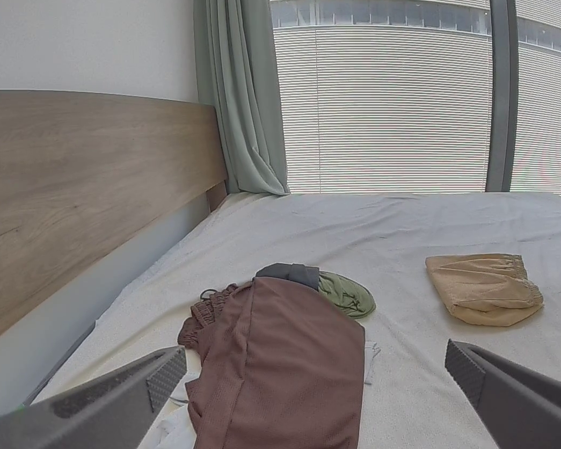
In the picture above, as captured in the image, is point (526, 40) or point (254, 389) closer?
point (254, 389)

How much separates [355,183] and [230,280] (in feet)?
3.525

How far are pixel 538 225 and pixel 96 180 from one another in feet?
4.830

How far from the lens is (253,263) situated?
0.748 meters

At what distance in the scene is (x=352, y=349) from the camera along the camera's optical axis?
1.401 ft

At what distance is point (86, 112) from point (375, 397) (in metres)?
0.815

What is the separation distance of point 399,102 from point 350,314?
1.302 meters

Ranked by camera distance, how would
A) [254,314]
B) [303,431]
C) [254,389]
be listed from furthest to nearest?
[254,314] > [254,389] > [303,431]

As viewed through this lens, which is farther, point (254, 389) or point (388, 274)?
point (388, 274)

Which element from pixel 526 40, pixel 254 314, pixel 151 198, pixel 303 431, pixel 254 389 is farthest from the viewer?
pixel 526 40

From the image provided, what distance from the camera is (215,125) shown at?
135.6 centimetres

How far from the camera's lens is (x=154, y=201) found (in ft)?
2.760

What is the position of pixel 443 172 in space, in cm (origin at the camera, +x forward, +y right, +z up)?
(146.7, 96.7, 30.5)

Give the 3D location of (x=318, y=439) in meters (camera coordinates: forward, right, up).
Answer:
(0.288, 0.039, -0.261)

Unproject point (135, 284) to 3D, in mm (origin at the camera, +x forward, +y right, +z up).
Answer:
(666, -369, -153)

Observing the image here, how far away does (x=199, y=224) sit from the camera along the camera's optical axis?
44.66 inches

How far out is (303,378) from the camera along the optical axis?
1.175 ft

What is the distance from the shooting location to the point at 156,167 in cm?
86.0

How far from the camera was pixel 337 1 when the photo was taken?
1.215m

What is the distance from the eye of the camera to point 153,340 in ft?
1.577

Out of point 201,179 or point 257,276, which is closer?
point 257,276

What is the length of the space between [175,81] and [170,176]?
1.385 feet

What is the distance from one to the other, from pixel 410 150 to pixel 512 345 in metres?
1.287
